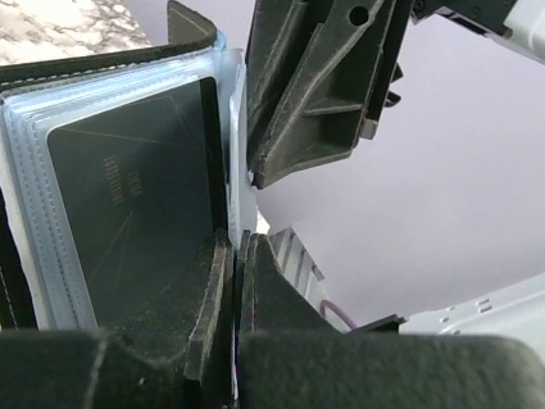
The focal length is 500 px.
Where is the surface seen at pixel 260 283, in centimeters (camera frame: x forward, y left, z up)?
(10.0, 0.2, -1.6)

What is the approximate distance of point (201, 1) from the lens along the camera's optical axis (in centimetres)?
58.0

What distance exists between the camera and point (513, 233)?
640mm

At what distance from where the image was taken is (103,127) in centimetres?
13.7

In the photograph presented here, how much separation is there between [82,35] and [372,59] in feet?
1.131

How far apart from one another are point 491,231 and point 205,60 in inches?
22.68

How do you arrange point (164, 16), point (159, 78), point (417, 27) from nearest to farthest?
point (159, 78), point (417, 27), point (164, 16)

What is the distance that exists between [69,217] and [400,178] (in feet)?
1.789

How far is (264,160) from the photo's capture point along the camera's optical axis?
173 millimetres

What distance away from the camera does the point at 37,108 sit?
0.122 m

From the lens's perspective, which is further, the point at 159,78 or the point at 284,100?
the point at 284,100

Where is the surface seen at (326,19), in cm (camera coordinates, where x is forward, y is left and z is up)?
(20.1, -2.2, 7.5)

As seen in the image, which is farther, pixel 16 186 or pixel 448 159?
pixel 448 159

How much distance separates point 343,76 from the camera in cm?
21.0

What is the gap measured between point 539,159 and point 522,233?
10.0cm

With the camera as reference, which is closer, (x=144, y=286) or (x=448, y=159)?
(x=144, y=286)

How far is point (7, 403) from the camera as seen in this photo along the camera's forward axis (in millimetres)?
31

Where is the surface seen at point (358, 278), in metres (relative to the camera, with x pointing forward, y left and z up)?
(0.709, -0.120, -0.103)

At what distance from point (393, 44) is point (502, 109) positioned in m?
0.406

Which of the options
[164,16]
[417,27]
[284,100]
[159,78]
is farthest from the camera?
[164,16]

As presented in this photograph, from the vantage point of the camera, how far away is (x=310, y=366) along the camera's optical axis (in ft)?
0.106

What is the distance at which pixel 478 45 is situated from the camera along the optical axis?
21.72 inches

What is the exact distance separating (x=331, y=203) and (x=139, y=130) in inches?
21.03
